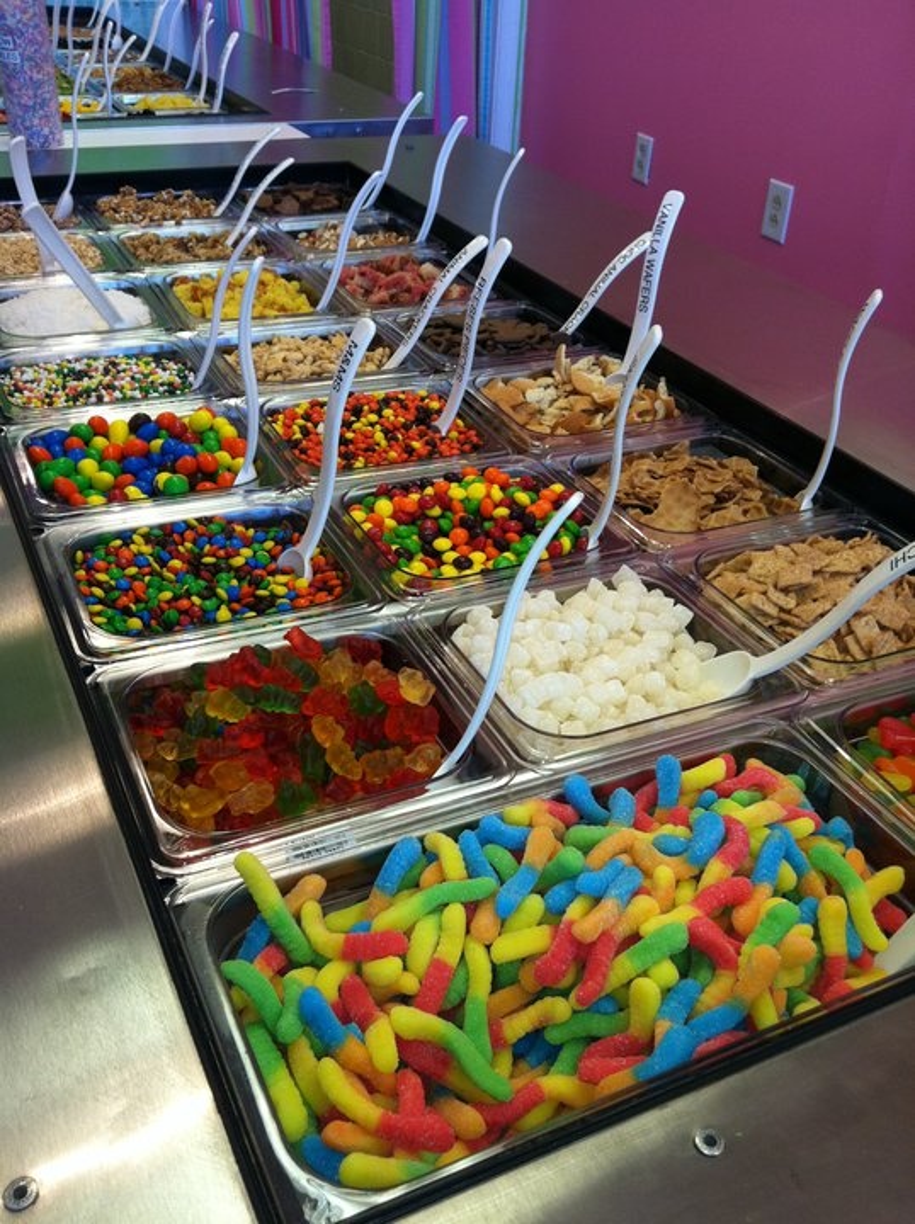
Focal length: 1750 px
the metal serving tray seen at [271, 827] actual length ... 179 millimeters.
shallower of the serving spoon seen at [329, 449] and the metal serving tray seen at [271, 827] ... The metal serving tray.
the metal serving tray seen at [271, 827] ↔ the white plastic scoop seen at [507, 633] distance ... 136 millimeters.
